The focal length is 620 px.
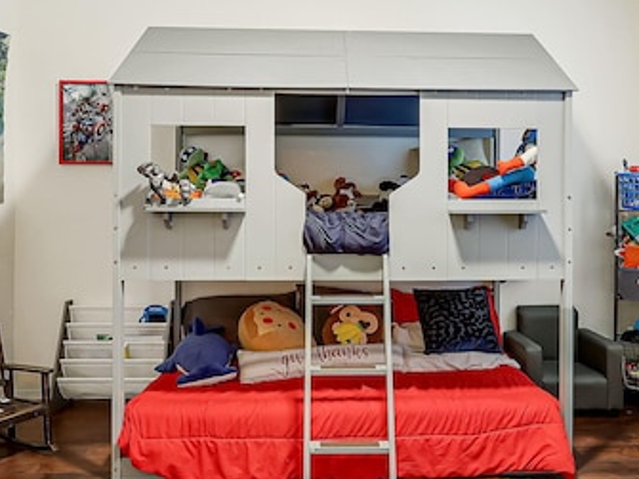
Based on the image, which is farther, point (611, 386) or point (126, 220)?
point (611, 386)

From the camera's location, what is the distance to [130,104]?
301 centimetres

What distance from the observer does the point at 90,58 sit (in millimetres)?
4147

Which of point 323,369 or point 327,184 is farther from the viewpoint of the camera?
point 327,184

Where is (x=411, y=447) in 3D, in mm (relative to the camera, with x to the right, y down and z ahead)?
(444, 994, 3020)

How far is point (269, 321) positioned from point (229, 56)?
1524mm

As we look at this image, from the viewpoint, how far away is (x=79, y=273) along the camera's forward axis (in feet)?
14.0

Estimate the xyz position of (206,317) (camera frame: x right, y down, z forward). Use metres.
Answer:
(-0.70, 0.48, 3.93)

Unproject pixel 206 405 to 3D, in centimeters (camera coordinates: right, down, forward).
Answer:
(-54, 79, 304)

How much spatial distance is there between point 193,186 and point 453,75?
1421mm

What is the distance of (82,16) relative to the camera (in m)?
4.12

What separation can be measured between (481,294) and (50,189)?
293 centimetres

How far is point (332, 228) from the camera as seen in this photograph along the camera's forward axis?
306 centimetres

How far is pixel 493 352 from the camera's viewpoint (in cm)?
373

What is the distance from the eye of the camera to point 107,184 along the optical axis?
422cm

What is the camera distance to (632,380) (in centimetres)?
395

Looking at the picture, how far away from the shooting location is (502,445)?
3.01 metres

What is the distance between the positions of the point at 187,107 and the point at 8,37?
1.84 metres

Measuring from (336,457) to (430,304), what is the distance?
4.12ft

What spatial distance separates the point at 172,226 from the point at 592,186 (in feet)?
9.56

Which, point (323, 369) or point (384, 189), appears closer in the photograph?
point (323, 369)
